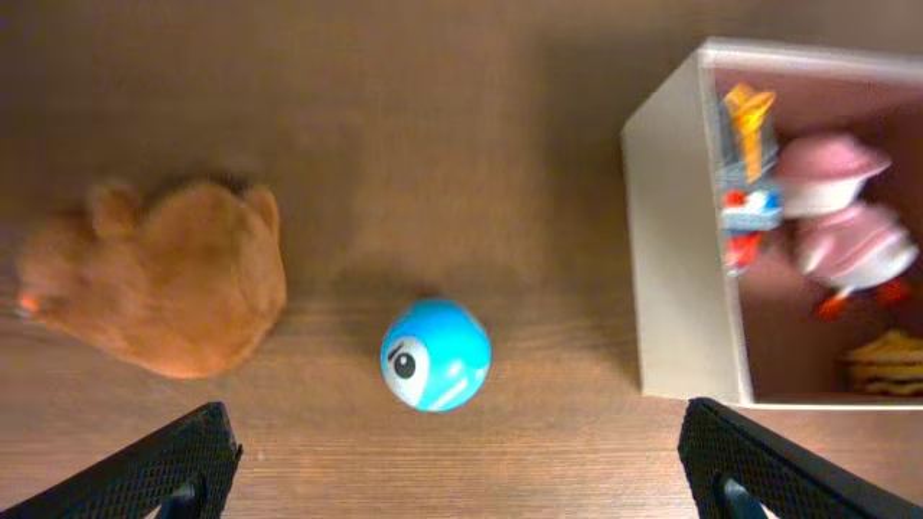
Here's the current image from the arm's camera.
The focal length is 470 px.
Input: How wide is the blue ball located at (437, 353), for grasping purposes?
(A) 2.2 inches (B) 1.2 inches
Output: A
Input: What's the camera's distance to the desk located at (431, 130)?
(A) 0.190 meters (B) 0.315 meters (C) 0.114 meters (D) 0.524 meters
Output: B
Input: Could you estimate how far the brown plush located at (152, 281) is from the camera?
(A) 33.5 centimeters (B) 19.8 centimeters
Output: B
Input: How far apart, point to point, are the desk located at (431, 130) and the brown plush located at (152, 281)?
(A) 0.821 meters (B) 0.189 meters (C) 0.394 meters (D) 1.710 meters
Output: B
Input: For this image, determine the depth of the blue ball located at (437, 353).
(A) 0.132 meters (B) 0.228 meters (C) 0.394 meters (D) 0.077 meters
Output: B
